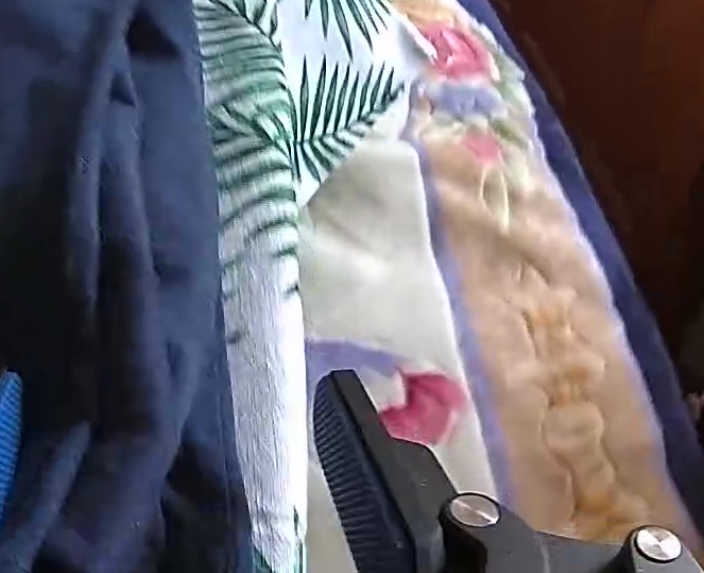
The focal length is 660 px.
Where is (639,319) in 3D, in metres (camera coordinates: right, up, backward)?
(0.269, -0.035, -0.567)

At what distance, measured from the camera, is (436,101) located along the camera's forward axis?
645mm

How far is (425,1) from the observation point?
2.810ft

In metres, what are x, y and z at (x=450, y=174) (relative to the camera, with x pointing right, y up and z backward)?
(0.089, 0.095, -0.572)

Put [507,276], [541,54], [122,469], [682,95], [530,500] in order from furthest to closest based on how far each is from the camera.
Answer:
[541,54]
[682,95]
[507,276]
[530,500]
[122,469]

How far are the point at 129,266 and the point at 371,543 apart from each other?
0.215ft

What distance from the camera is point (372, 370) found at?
43.8cm

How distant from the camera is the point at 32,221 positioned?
0.11 m

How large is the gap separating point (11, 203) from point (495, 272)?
1.464ft

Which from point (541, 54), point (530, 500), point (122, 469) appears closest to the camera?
point (122, 469)

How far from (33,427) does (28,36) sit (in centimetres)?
9.1

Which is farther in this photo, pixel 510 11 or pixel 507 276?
pixel 510 11

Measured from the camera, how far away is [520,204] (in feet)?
1.90

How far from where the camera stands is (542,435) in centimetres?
46.0

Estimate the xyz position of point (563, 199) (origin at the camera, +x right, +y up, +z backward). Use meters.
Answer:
(0.208, 0.077, -0.610)

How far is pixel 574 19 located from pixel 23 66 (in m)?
1.46

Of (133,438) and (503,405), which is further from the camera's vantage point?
(503,405)

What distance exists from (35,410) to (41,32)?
8.8 cm

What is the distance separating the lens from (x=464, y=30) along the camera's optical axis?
2.575 ft

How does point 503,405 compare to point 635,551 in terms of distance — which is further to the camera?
point 503,405

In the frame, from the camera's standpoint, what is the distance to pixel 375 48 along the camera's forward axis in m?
0.39

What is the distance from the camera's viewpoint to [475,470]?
426 mm

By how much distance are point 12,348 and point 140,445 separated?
0.03 m
